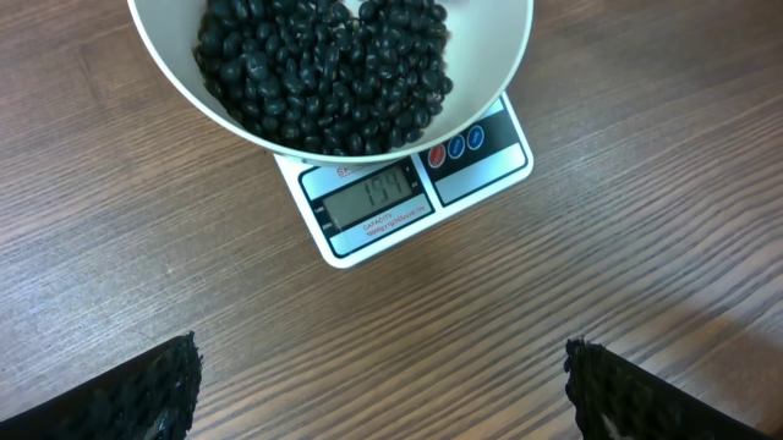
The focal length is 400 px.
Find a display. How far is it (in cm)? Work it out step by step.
Position in the image: (382, 190)
Opposite edges: (329, 214), (405, 178)
Size in the image = sqrt((405 - 329)**2 + (214 - 178)**2) = 84 px
True size ~ 5.1 cm
Depth = focal length * true size / size in the image = 400 * 5.1 / 84 = 24.3 cm
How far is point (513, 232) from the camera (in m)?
0.27
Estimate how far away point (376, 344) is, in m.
0.25
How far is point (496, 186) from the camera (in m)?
0.26
